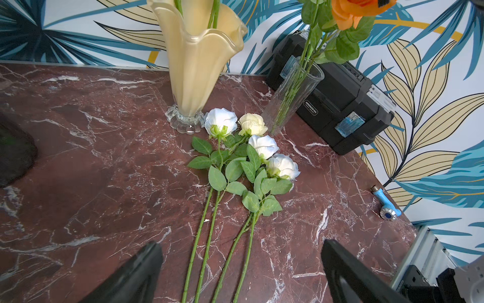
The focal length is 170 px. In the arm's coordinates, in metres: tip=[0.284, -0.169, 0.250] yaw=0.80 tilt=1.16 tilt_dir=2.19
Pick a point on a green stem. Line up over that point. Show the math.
Green stem: at (200, 225)
Going straight down, the gripper lands at: (181, 275)
Error right in the picture ≈ 0.017 m
Error up in the picture ≈ 0.070 m
Picture right, in the arm's axes = (cos(yaw), sin(yaw)) = (cos(0.80), sin(0.80)) = (0.697, 0.717)
Picture up, in the arm's axes = (-sin(yaw), cos(yaw)) = (-0.717, 0.697)
Move = error right * picture right + error up * picture up = 0.017 * (0.697, 0.717) + 0.070 * (-0.717, 0.697) = (-0.038, 0.061) m
Target = tip + move = (0.284, -0.169) + (-0.038, 0.061) = (0.246, -0.108) m
Distance to move = sqrt((-0.038)^2 + 0.061^2) = 0.072 m
Lined up before moving (within 0.02 m)? 0.072 >= 0.02, so no
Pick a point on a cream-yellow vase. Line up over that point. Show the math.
Cream-yellow vase: at (200, 48)
Going straight down, the gripper lands at: (181, 275)
Error right in the picture ≈ -0.053 m, after correcting for the viewing angle (in raw pixels, the point is right of the landing spot)
Error up in the picture ≈ 0.234 m
Picture right, in the arm's axes = (cos(yaw), sin(yaw)) = (cos(0.80), sin(0.80)) = (0.697, 0.717)
Picture up, in the arm's axes = (-sin(yaw), cos(yaw)) = (-0.717, 0.697)
Move = error right * picture right + error up * picture up = -0.053 * (0.697, 0.717) + 0.234 * (-0.717, 0.697) = (-0.205, 0.125) m
Target = tip + move = (0.284, -0.169) + (-0.205, 0.125) = (0.079, -0.044) m
Distance to move = sqrt((-0.205)^2 + 0.125^2) = 0.240 m
Lined up before moving (within 0.02 m)? 0.240 >= 0.02, so no
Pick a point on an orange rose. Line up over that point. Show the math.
Orange rose: at (348, 10)
Going straight down, the gripper lands at: (181, 275)
Error right in the picture ≈ 0.094 m
Error up in the picture ≈ 0.216 m
Picture right, in the arm's axes = (cos(yaw), sin(yaw)) = (cos(0.80), sin(0.80)) = (0.697, 0.717)
Picture up, in the arm's axes = (-sin(yaw), cos(yaw)) = (-0.717, 0.697)
Move = error right * picture right + error up * picture up = 0.094 * (0.697, 0.717) + 0.216 * (-0.717, 0.697) = (-0.089, 0.218) m
Target = tip + move = (0.284, -0.169) + (-0.089, 0.218) = (0.195, 0.049) m
Distance to move = sqrt((-0.089)^2 + 0.218^2) = 0.235 m
Lined up before moving (within 0.02 m)? 0.235 >= 0.02, so no
